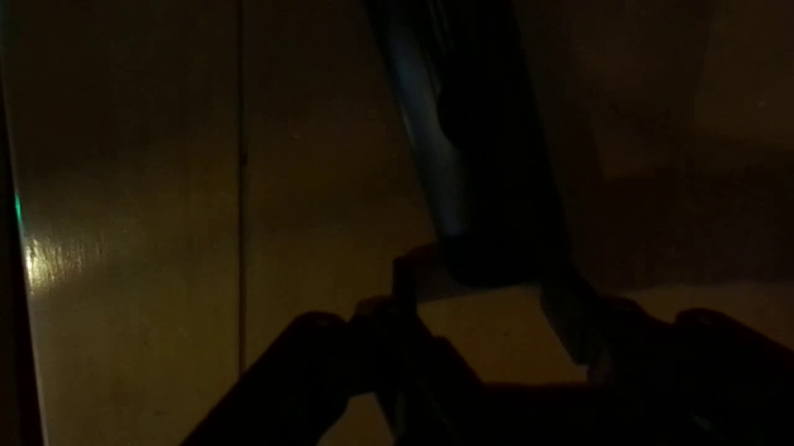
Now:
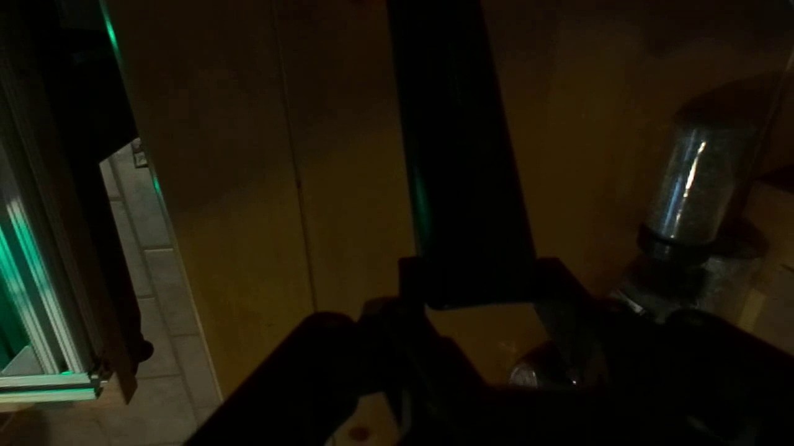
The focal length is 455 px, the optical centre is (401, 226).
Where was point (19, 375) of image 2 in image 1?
out of view
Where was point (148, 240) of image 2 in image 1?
hidden
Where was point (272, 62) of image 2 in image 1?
out of view
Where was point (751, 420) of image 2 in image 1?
on the gripper
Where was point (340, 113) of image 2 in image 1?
[335, 40]
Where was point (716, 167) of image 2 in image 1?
out of view
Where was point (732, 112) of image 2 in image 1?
out of view
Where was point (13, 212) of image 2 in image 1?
out of view
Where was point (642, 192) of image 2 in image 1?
out of view
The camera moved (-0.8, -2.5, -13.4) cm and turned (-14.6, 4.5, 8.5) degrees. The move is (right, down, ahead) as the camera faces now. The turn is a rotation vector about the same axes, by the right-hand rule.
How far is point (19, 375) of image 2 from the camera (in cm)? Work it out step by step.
Same point in image 1: out of view, so can't triangulate
Estimated depth ~ 44.1 cm
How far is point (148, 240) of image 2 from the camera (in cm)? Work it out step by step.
Same point in image 1: hidden, so can't triangulate
Estimated depth ~ 129.3 cm
